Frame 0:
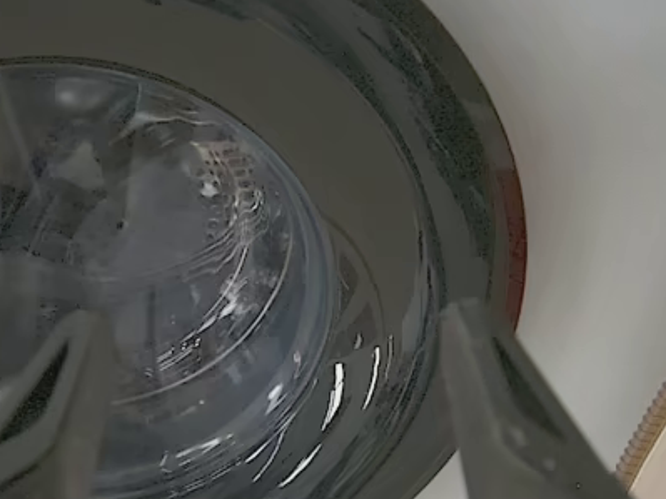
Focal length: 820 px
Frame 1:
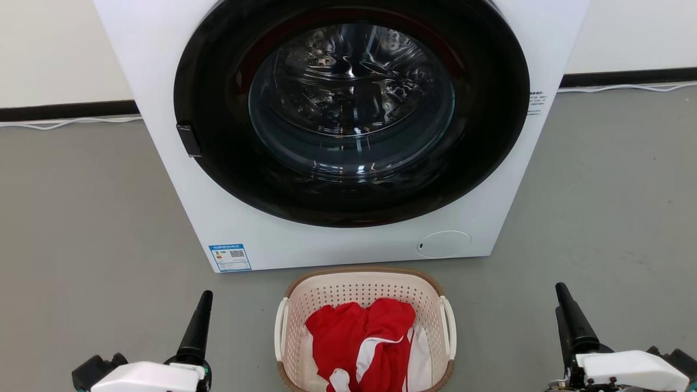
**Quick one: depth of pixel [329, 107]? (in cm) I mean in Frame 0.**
31.6 cm.

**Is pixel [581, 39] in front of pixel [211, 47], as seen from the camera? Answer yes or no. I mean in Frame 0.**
No.

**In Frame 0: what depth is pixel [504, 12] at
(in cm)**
33.4 cm.

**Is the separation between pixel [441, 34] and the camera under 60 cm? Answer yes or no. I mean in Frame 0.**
Yes.

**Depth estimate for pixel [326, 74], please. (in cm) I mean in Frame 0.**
30.8 cm.

